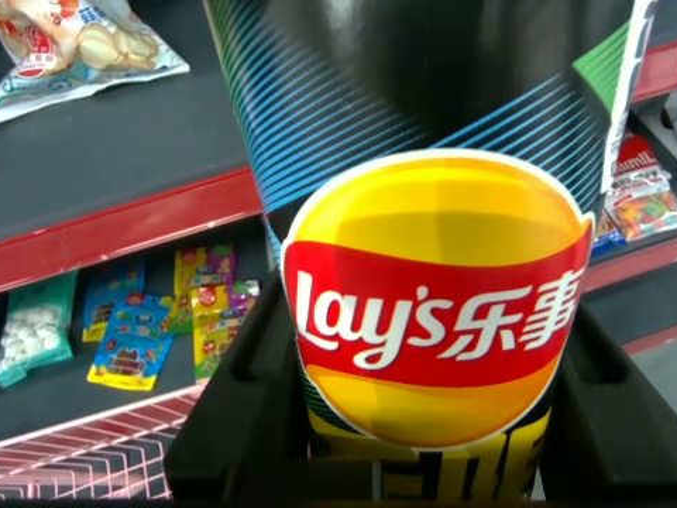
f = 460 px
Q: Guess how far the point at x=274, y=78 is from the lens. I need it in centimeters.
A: Approximately 4.8cm.
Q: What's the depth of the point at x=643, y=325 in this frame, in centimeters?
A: That's 95.7cm.
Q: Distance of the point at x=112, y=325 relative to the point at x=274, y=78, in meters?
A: Best guess: 0.813m.
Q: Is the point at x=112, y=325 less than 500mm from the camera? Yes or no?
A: No.
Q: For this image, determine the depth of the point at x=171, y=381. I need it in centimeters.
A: It's roughly 72.9cm from the lens.
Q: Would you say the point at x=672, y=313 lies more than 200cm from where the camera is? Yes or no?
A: No.
